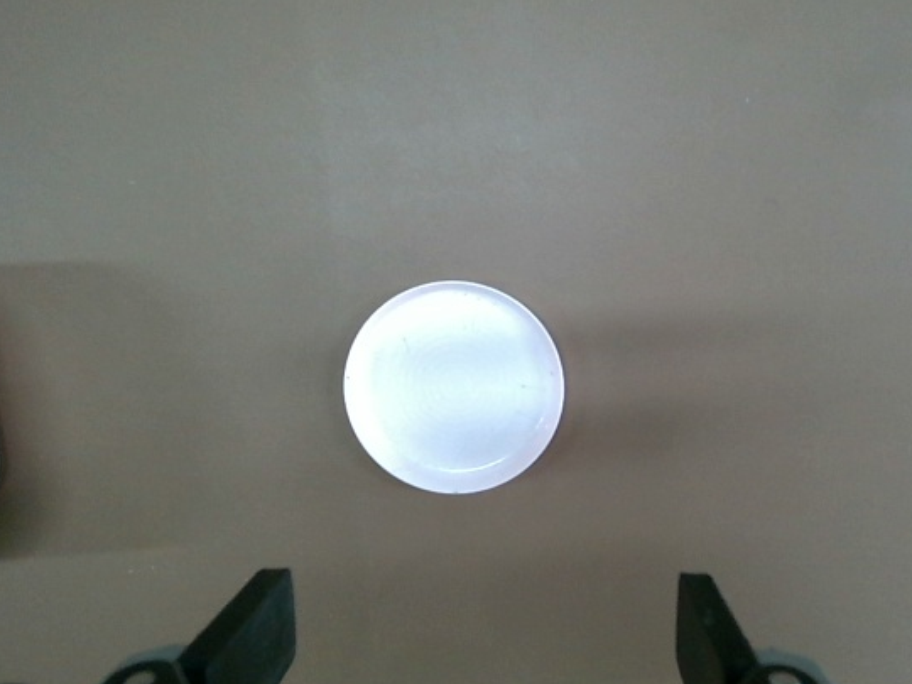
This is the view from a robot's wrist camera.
What direction, left or right, puts the gripper in line with the plate @ (455,385)?
left
How far must the jaws travel forward to reach the level of the plate @ (455,385), in inches? Leave out the unit.
15.9
